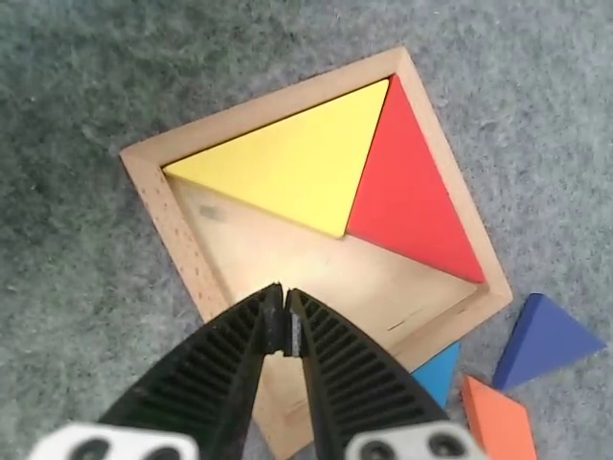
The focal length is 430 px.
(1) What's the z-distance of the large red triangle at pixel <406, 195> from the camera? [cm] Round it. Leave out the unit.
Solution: 18
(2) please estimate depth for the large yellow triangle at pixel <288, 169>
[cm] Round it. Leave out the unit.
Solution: 16
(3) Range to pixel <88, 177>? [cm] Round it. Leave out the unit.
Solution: 15
